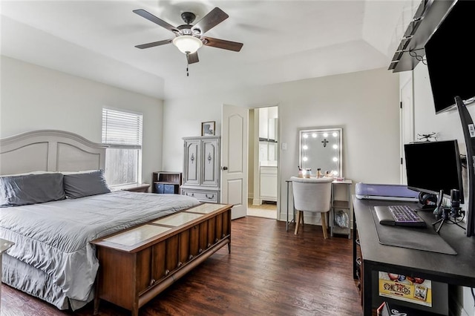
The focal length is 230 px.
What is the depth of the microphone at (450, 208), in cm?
131.4
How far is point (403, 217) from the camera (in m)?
1.40
